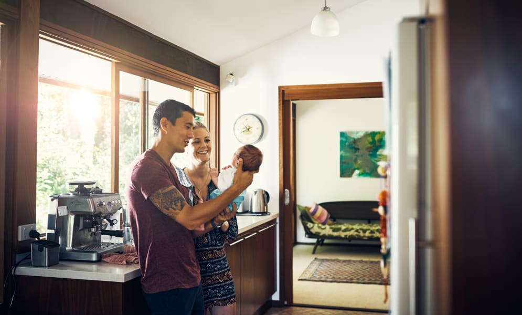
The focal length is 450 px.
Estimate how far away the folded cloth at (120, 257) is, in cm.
210.7
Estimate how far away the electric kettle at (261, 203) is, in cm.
414.8
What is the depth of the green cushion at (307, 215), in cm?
704.3
